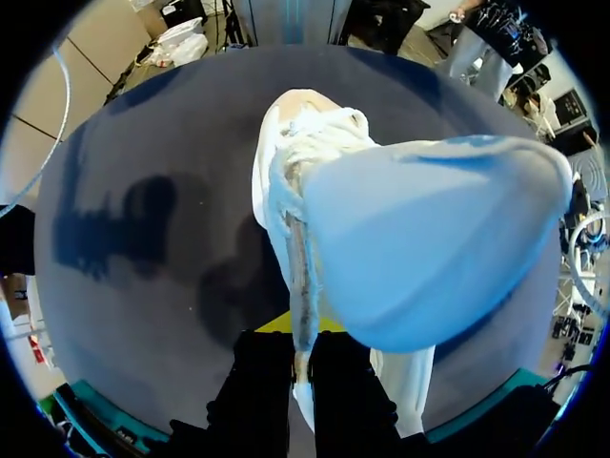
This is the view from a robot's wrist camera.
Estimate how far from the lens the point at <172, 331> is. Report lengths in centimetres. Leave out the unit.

17.2

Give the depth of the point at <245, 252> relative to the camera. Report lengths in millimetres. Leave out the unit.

181

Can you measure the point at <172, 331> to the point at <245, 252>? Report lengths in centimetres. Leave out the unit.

13.2

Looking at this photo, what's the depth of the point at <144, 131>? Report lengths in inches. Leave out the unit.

7.3

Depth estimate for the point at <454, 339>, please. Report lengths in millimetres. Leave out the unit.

177

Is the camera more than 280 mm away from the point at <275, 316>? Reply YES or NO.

NO

